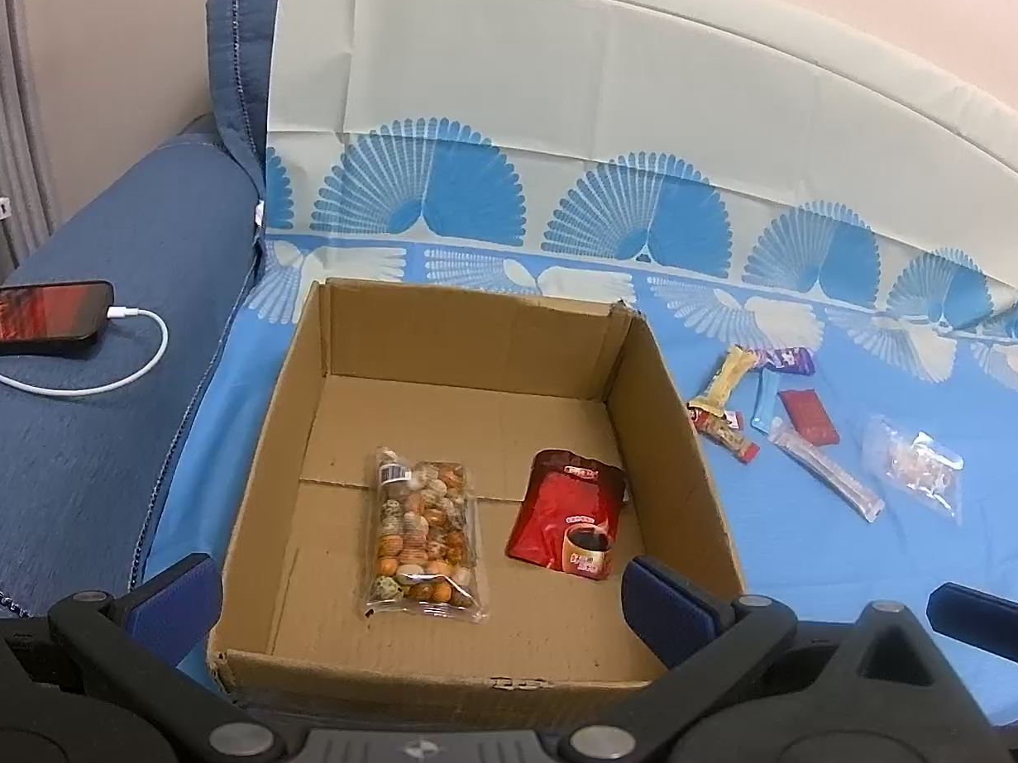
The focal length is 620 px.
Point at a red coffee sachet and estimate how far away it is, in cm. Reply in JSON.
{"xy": [564, 528], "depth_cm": 44.9}
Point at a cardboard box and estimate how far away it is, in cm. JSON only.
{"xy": [476, 379], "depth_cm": 56.8}
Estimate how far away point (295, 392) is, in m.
0.450
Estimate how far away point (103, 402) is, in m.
0.375
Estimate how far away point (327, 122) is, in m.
0.690
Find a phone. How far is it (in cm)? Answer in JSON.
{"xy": [26, 319], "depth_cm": 37.2}
